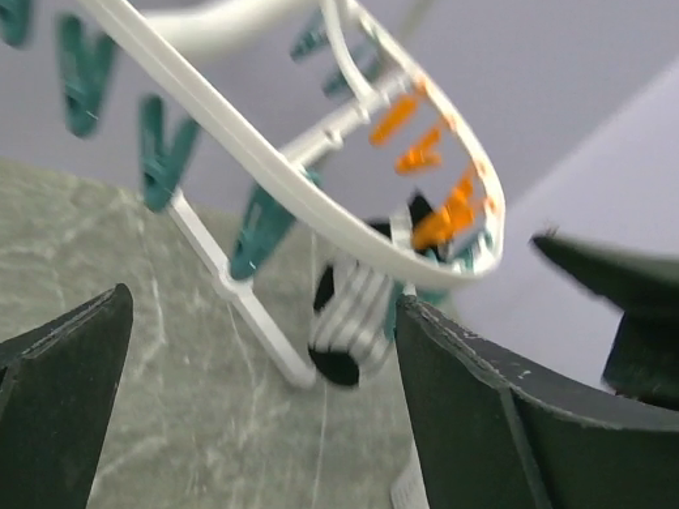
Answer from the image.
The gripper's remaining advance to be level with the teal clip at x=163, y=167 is 13.6 centimetres.
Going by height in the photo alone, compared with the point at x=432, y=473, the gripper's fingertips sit higher.
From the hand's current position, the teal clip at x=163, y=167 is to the left.
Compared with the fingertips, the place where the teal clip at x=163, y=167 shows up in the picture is higher.
